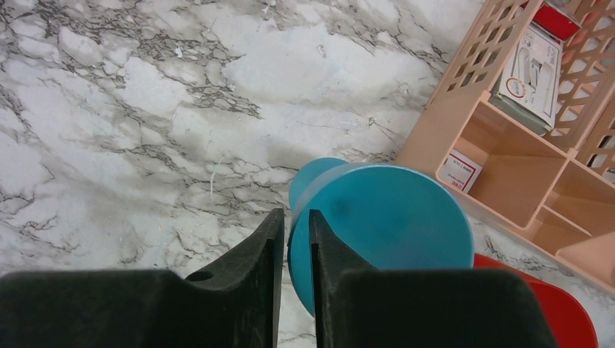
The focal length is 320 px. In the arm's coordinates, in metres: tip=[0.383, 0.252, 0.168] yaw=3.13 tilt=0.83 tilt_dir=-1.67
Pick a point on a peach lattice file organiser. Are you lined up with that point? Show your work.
Peach lattice file organiser: pixel (541, 195)
Where the gripper would land, going straight down: (298, 215)
Offset right in the picture ≈ 0.182 m
Offset up in the picture ≈ -0.001 m
Picture right, in the arm's axes = (cos(yaw), sin(yaw)) = (cos(3.13), sin(3.13)) = (-1.000, 0.012)
Picture up, in the arm's axes = (-sin(yaw), cos(yaw)) = (-0.012, -1.000)
Move = offset right · picture right + offset up · picture up = 0.182 · (-1.000, 0.012) + (-0.001) · (-0.012, -1.000) = (-0.182, 0.003) m
Target = tip + move = (0.383, 0.252) + (-0.182, 0.003) = (0.201, 0.255) m
Distance to move = √((-0.182)² + 0.003²) = 0.182 m
Lined up (within 0.02 m)? 0.182 ≥ 0.02, so no
